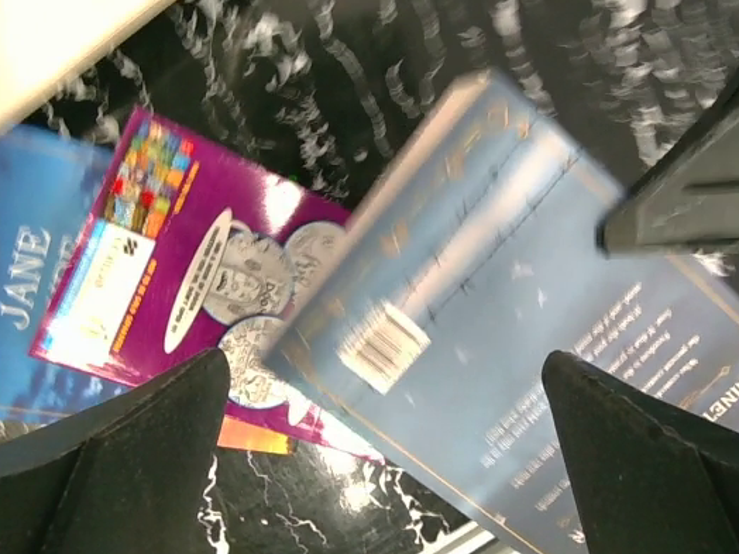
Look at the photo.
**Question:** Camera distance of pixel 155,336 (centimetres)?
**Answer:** 28.2cm

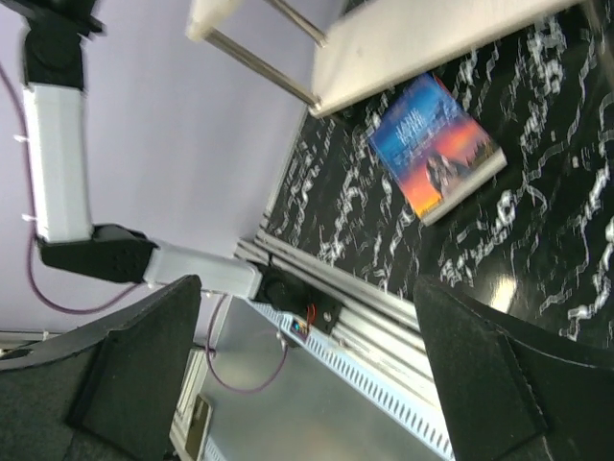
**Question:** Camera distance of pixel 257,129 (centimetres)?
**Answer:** 94.1cm

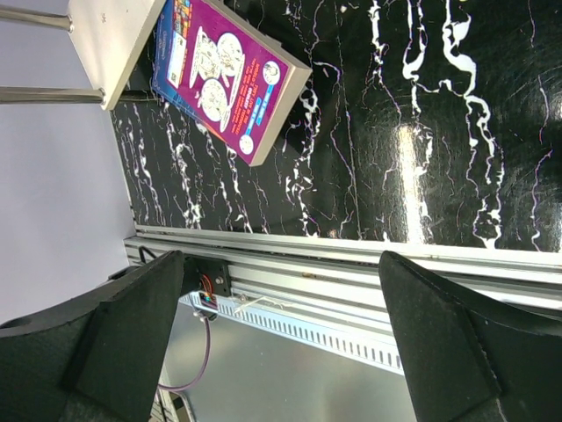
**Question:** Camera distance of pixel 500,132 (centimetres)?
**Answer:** 29.7cm

